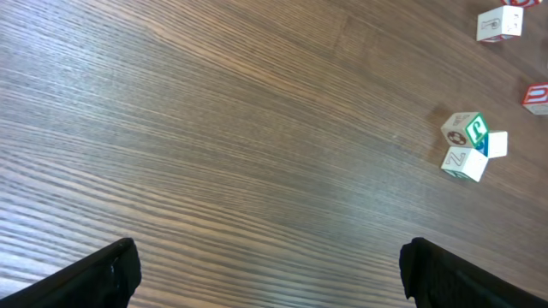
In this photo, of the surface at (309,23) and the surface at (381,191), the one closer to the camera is the surface at (309,23).
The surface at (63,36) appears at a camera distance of 21.0 cm.
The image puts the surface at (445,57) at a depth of 32.0 cm.
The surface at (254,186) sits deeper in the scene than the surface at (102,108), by 4.5 cm.
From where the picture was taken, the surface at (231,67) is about 24.9 cm away.
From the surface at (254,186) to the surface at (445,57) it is 26.6 cm.
